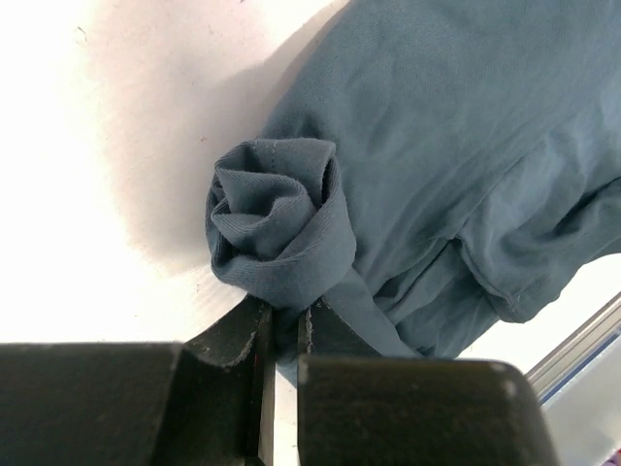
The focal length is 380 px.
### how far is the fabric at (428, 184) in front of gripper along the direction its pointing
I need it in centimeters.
5.0 cm

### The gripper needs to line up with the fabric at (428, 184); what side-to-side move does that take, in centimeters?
right 6.1 cm

